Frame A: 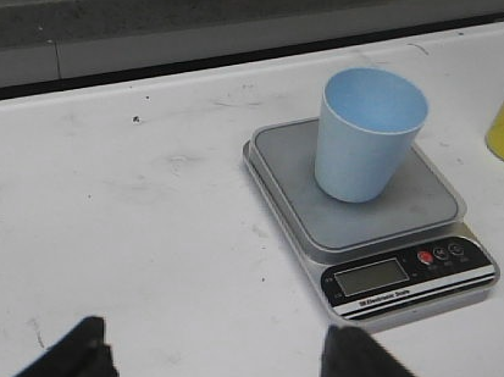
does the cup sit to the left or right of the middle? Right.
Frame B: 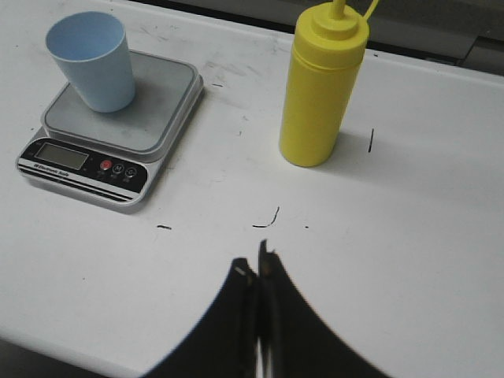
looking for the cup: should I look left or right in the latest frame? Left.
